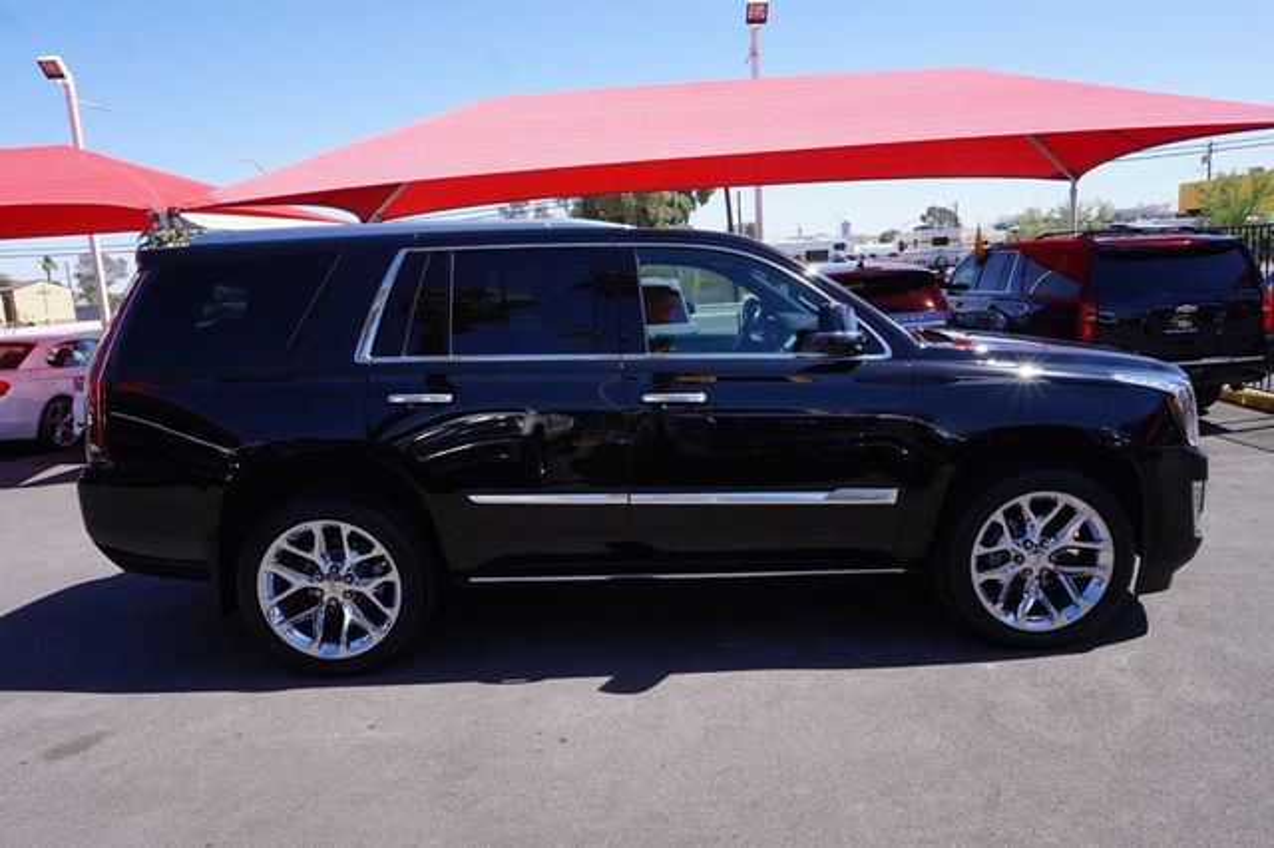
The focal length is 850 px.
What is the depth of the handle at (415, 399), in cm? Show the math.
Endpoints: (386, 399), (453, 399)
True span ≈ 26.8 cm
Apparent span = 453 − 386 = 67 px
Distance from the camera = focal length × true span / apparent span = 850 × 26.8 / 67 = 340.0 cm
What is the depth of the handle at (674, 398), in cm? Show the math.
Endpoints: (641, 399), (707, 397)
True span ≈ 26.5 cm
Apparent span = √((707 − 641)² + (399 − 397)²) = 66 px
Distance from the camera = focal length × true span / apparent span = 850 × 26.5 / 66 = 341.3 cm
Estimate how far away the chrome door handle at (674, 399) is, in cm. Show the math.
Endpoints: (641, 399), (707, 397)
True span ≈ 26.4 cm
Apparent span = √((707 − 641)² + (399 − 397)²) = 66 px
Distance from the camera = focal length × true span / apparent span = 850 × 26.4 / 66 = 340.0 cm
